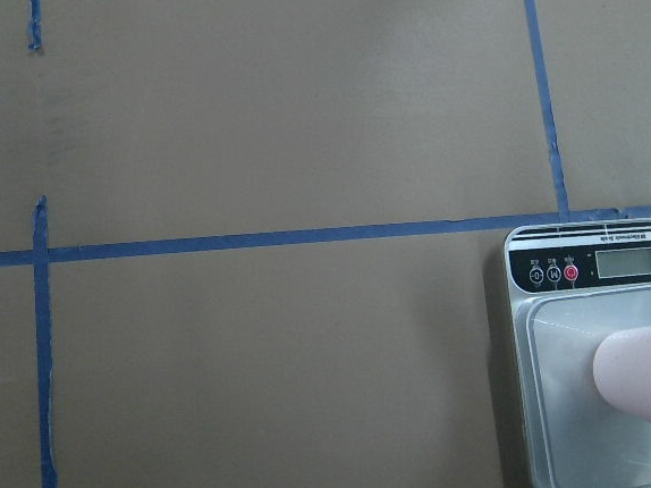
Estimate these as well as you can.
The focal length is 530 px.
Seen from the camera, the scale at (566, 432) lies at a depth of 37.7cm.
The cup at (640, 371) appears at a camera distance of 33.2cm.
Along the camera's viewing axis, pixel (89, 402) is 35.5cm out.
Measured from the camera, pixel (145, 343) is 36.6cm away.
From where the picture was taken, pixel (297, 217) is about 39.6cm away.
Along the camera's viewing axis, pixel (321, 103) is 41.1cm out.
The camera is separated from pixel (284, 477) by 37.1cm.
